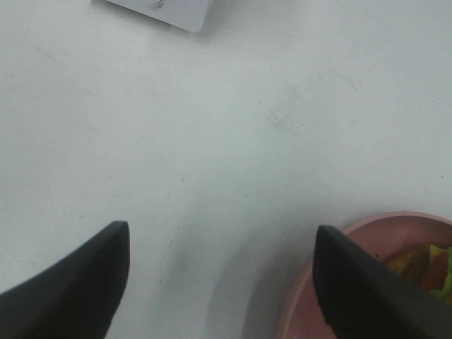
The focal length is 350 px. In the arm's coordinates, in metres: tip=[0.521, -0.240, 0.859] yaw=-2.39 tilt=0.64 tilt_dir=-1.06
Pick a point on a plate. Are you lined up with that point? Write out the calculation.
Plate: at (305, 315)
Where the gripper would land if lowered vertically: (191, 248)
Gap right in the picture ≈ 0.069 m
Gap up in the picture ≈ -0.040 m
Picture right, in the arm's axes = (cos(yaw), sin(yaw)) = (cos(-2.39), sin(-2.39)) = (-0.731, -0.683)
Picture up, in the arm's axes = (-sin(yaw), cos(yaw)) = (0.683, -0.731)
Move = gap right × picture right + gap up × picture up = 0.069 × (-0.731, -0.683) + (-0.040) × (0.683, -0.731) = (-0.078, -0.018) m
Goal = tip + move = (0.521, -0.240) + (-0.078, -0.018) = (0.443, -0.258) m
Length of the move = √((-0.078)² + (-0.018)²) = 0.080 m
Lined up (within 0.02 m)? 0.080 ≥ 0.02, so no
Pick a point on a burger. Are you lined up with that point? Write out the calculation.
Burger: at (431, 263)
Where the gripper would land if lowered vertically: (191, 248)
Gap right in the picture ≈ 0.139 m
Gap up in the picture ≈ -0.008 m
Picture right, in the arm's axes = (cos(yaw), sin(yaw)) = (cos(-2.39), sin(-2.39)) = (-0.731, -0.683)
Picture up, in the arm's axes = (-sin(yaw), cos(yaw)) = (0.683, -0.731)
Move = gap right × picture right + gap up × picture up = 0.139 × (-0.731, -0.683) + (-0.008) × (0.683, -0.731) = (-0.107, -0.089) m
Goal = tip + move = (0.521, -0.240) + (-0.107, -0.089) = (0.414, -0.329) m
Length of the move = √((-0.107)² + (-0.089)²) = 0.139 m
Lined up (within 0.02 m)? 0.139 ≥ 0.02, so no
